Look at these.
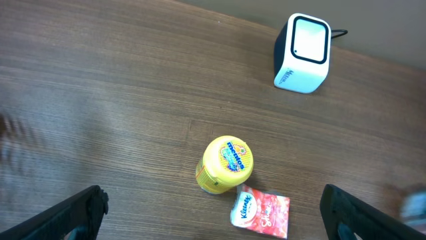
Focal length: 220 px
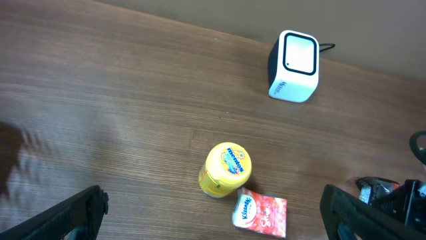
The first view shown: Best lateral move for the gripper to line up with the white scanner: right.
